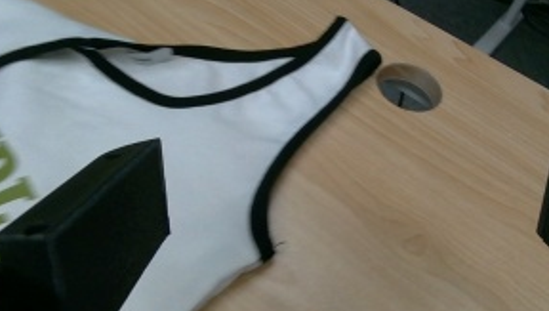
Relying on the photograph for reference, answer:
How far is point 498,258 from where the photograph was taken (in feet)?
0.719

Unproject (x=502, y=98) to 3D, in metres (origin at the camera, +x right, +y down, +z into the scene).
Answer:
(0.172, -0.043, 0.296)

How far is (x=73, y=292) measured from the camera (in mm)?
65

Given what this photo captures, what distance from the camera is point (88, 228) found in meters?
0.067

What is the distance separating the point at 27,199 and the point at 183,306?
0.093 m

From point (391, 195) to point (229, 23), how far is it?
0.178m

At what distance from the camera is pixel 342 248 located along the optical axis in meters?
0.217

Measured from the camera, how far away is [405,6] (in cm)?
160.1

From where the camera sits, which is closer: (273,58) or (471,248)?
(471,248)

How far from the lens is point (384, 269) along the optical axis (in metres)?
0.211

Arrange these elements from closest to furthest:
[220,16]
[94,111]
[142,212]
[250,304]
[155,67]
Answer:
[142,212] < [250,304] < [94,111] < [155,67] < [220,16]

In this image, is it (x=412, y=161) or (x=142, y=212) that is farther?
(x=412, y=161)

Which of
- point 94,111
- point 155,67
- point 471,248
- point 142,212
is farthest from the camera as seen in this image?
point 155,67

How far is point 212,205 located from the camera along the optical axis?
0.726ft

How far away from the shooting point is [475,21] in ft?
5.189

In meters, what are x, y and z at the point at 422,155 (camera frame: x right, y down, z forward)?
(0.094, 0.000, 0.257)

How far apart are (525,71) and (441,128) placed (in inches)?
57.02

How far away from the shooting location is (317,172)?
24.3cm

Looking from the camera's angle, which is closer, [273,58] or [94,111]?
[94,111]

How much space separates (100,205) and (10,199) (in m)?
0.169

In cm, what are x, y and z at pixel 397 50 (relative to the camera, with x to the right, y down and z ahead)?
(9.8, -8.3, 31.6)

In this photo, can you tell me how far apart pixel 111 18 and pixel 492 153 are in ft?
0.931

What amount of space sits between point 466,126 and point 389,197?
88 mm
